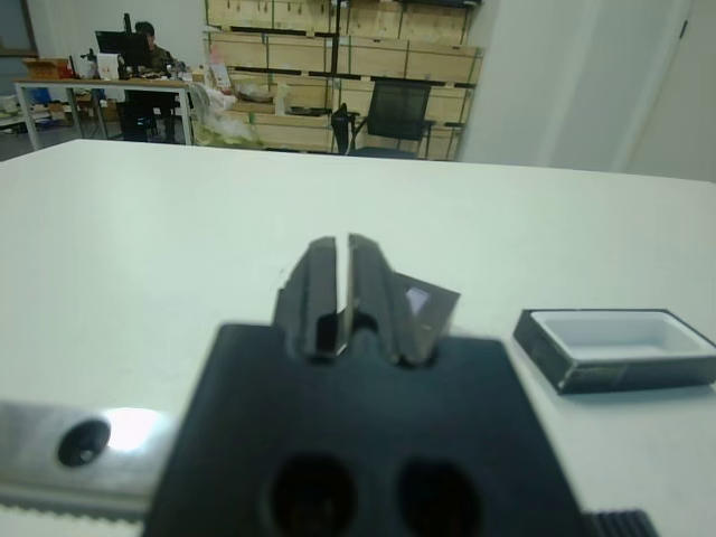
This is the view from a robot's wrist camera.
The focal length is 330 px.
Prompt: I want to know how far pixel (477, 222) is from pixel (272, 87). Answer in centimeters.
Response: roughly 275.5 cm

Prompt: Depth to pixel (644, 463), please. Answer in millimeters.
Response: Approximately 139 mm.

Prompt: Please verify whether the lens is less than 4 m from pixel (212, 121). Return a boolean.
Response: true

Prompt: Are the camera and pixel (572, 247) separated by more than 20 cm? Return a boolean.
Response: true

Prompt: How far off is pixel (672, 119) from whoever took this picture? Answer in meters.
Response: 1.722 m or so.

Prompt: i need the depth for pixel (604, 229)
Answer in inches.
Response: Roughly 15.4 in from the viewpoint.

